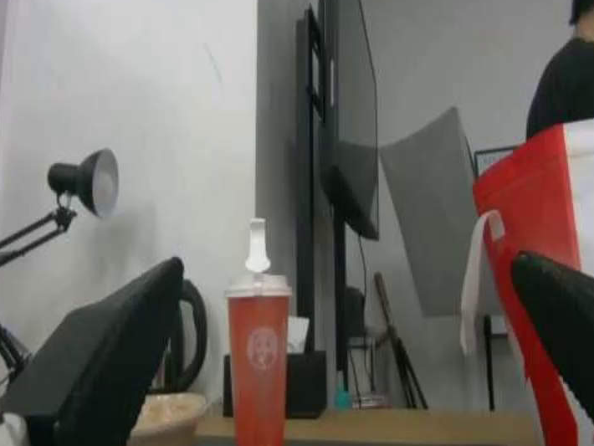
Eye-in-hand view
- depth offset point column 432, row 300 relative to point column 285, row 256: 2.8 ft
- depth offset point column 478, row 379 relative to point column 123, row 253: 6.2 ft
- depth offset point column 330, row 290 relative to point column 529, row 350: 3.9 ft
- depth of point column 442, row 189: 5.7 ft
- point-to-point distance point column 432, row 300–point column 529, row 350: 5.5 ft
